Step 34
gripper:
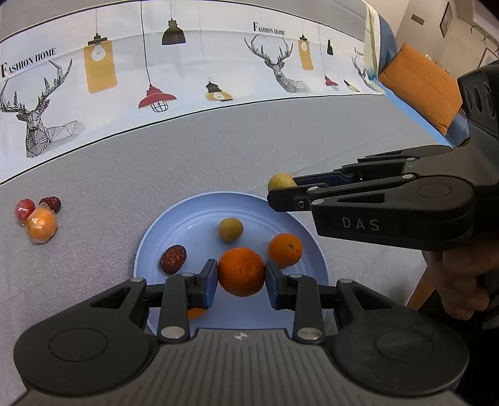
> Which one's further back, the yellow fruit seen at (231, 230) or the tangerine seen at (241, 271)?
The yellow fruit.
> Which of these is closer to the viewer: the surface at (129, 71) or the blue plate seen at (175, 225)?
The blue plate seen at (175, 225).
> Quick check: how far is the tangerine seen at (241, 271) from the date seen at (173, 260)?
0.107 m.
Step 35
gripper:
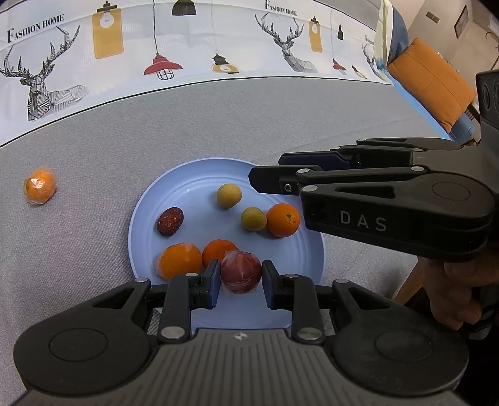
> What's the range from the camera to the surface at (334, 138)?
0.407 m.
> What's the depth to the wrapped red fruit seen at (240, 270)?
0.136 m.
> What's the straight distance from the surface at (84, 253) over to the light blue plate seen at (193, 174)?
0.151 m.
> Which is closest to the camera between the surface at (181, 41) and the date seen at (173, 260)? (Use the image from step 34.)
The date seen at (173, 260).
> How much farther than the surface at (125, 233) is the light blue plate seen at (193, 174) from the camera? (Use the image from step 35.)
0.041 m.
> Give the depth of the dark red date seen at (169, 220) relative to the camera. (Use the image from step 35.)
0.220 m.
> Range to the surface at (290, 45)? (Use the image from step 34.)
0.583 m.
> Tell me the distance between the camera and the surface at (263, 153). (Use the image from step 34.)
0.379 m.
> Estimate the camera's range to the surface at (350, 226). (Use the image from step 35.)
0.087 m.
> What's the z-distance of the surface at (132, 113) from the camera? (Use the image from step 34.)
0.376 m.
